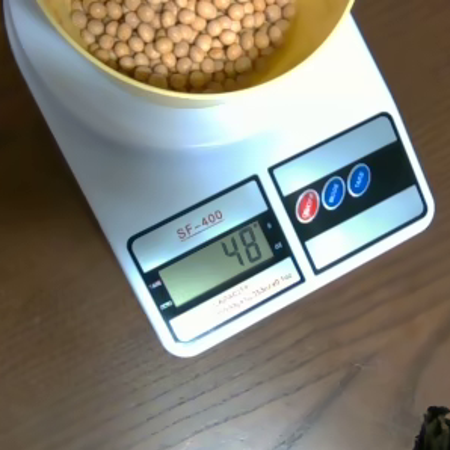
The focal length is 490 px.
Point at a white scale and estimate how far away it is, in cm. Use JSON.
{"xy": [257, 191], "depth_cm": 22.6}
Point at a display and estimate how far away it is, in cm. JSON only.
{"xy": [240, 249], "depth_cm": 22.7}
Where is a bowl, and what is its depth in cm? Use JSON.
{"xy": [304, 43], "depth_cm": 18.2}
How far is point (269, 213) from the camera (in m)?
0.228
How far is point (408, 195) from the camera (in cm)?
24.0
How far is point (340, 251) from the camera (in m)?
0.237
